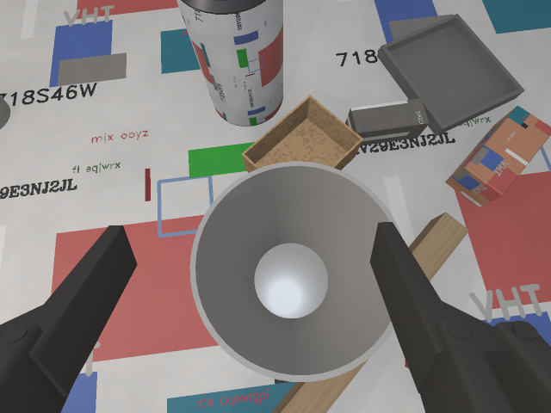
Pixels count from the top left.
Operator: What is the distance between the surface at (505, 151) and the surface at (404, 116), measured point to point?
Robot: around 0.079m
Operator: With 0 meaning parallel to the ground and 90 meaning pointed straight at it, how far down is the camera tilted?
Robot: around 73 deg
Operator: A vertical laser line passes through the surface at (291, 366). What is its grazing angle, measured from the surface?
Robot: around 6 deg
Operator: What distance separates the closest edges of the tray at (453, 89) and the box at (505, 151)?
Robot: around 0.014m
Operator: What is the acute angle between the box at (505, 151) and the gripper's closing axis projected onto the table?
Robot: around 46 deg
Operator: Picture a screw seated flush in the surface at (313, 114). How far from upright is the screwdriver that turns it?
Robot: around 90 deg
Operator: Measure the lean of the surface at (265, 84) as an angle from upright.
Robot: around 0 deg
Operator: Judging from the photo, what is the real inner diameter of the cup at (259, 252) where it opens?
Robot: around 0.085m
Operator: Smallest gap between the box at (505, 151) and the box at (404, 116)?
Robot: around 0.042m
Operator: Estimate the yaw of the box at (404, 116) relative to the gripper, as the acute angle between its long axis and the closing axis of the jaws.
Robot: around 8 deg
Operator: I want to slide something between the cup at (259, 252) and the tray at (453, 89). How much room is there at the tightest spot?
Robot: around 0.148m
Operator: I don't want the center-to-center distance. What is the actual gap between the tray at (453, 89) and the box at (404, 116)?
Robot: around 0.008m
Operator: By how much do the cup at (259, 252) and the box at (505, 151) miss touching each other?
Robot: around 0.119m
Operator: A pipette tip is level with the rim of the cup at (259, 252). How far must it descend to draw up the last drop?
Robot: around 0.115m
